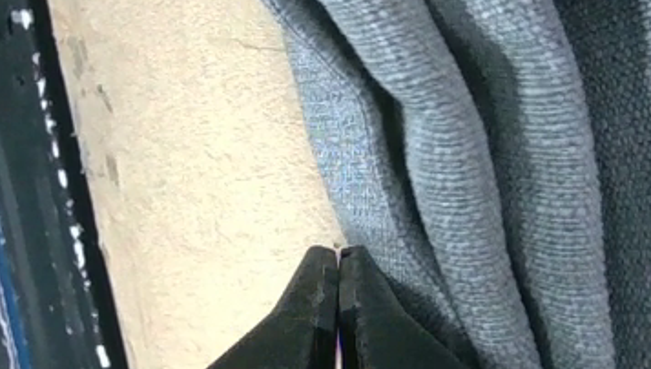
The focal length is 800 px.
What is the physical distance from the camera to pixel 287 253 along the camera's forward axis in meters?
0.179

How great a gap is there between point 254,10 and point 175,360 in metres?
0.105

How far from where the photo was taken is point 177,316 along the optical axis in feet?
0.721

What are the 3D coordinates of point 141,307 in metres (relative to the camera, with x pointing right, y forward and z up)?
(-0.054, 0.234, -0.036)

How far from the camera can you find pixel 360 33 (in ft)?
0.343

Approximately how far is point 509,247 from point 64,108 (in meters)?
0.176

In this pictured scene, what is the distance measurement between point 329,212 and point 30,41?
0.452 ft

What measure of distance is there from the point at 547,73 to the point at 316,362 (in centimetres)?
4.7

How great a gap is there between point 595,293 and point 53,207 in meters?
0.197

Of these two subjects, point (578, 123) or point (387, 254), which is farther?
point (387, 254)

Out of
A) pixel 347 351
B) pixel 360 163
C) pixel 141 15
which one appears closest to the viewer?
pixel 347 351

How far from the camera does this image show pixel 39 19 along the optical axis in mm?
251

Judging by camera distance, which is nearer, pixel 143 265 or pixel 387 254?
pixel 387 254

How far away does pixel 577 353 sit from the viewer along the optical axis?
11.1 cm

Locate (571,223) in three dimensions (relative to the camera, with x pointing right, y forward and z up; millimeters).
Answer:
(33, 106, -5)

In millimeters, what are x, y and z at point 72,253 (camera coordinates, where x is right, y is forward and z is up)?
(-80, 254, -22)

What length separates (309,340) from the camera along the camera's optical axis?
96mm

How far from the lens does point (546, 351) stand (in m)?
0.115

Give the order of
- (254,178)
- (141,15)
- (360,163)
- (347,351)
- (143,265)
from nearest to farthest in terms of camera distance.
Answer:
1. (347,351)
2. (360,163)
3. (254,178)
4. (141,15)
5. (143,265)

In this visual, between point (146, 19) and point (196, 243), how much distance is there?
0.059m

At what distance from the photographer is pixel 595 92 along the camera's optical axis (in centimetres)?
10.6

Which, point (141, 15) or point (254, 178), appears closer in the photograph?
point (254, 178)

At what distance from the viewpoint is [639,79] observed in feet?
0.331
